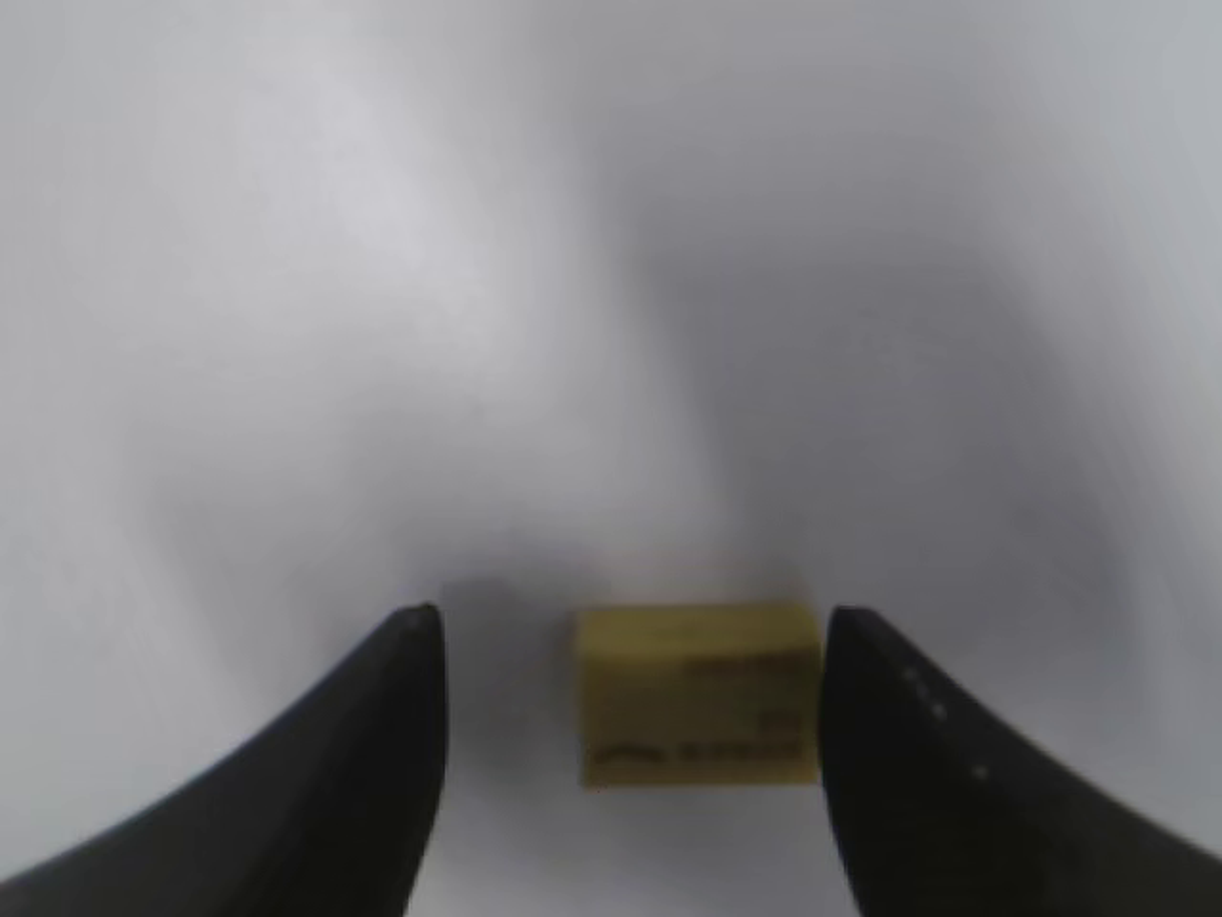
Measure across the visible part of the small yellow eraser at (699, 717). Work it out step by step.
Physical size ≈ 2.4 cm
Edges: (697, 603), (701, 783)
Size in the image = sqrt((701 - 697)^2 + (783 - 603)^2) = 180 px
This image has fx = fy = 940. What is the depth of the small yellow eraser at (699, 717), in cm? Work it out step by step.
Distance from the camera = focal length * physical size / size in the image = 940 * 2.4 / 180 = 12.5 cm
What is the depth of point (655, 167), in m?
0.116
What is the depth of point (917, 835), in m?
0.088
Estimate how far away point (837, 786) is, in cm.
11.2
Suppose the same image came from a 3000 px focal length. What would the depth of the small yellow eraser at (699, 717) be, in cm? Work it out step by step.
Distance from the camera = focal length * physical size / size in the image = 3000 * 2.4 / 180 = 40.0 cm
